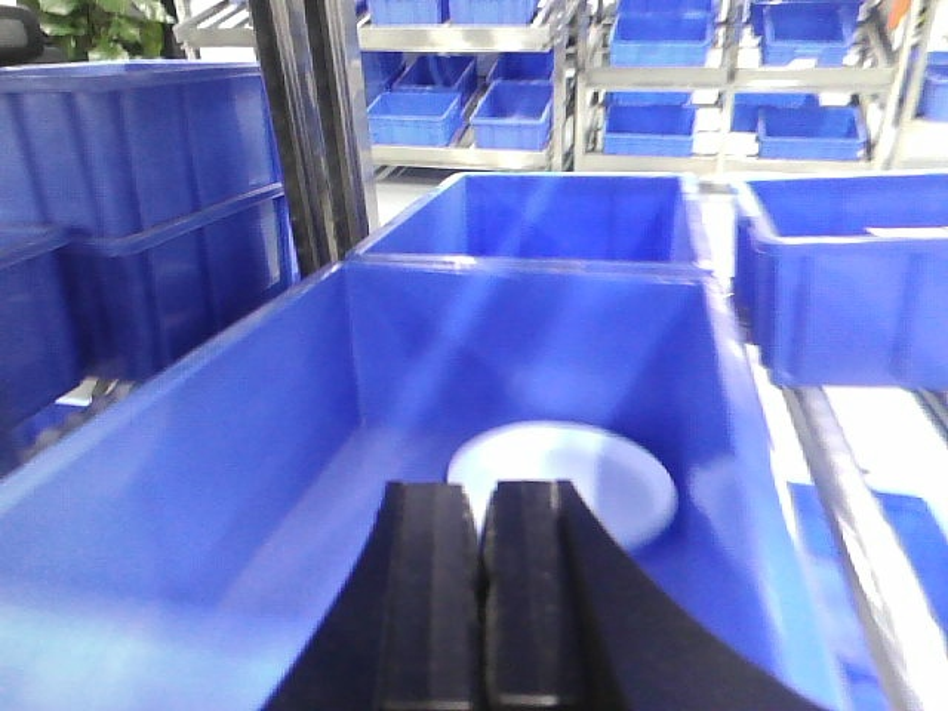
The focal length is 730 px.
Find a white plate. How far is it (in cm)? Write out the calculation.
Location: (616, 477)
Opposite edges: (450, 466), (676, 495)
Span in the image = sqrt((676 - 450)^2 + (495 - 466)^2) = 228 px
Actual span: about 18.6 cm
Depth = focal length * actual span / span in the image = 730 * 18.6 / 228 = 59.6 cm
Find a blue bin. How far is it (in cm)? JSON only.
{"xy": [840, 274], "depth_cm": 74.8}
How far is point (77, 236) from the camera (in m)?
0.761
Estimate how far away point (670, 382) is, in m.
0.641
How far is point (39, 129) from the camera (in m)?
0.727
